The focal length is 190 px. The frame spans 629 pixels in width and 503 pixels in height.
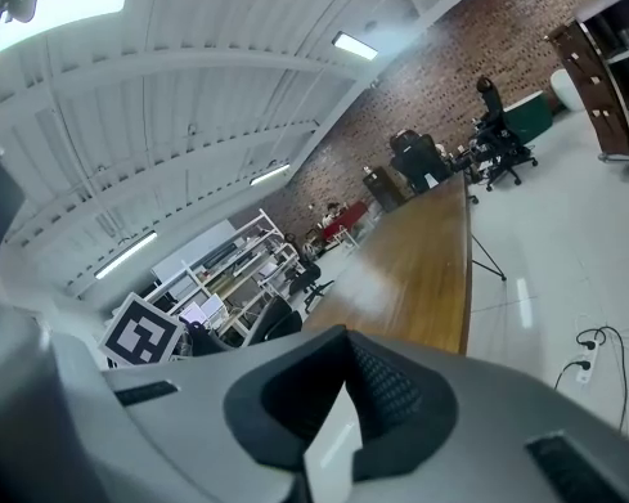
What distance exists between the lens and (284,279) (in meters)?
3.857

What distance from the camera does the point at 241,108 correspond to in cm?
211.2

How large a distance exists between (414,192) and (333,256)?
2.726m

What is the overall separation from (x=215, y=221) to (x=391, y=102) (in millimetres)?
4127

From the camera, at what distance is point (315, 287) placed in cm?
289.7

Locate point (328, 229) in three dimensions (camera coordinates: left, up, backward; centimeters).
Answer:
(-25.5, 40.0, -354.1)

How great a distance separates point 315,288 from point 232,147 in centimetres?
243.1

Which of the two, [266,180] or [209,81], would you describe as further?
[266,180]

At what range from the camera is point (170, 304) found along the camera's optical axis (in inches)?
201.17

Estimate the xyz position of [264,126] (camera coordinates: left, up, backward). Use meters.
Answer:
(0.888, 2.025, -2.829)

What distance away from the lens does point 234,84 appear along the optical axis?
1663mm

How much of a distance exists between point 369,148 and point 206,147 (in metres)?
2.883

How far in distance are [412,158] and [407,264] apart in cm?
158.9

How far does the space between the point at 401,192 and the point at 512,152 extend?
2265 millimetres

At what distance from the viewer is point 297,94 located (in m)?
2.513

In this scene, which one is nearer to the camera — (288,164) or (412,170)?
(412,170)

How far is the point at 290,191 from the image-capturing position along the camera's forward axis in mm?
5643

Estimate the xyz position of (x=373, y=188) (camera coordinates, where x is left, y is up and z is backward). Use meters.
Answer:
(-1.132, 1.219, -3.503)

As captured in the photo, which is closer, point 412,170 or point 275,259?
point 412,170

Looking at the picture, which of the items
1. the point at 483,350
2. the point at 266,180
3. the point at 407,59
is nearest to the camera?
the point at 483,350

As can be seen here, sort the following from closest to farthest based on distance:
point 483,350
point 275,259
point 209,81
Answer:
point 483,350 < point 209,81 < point 275,259

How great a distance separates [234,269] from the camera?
359.5cm

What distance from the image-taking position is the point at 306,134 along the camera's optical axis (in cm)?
391.3
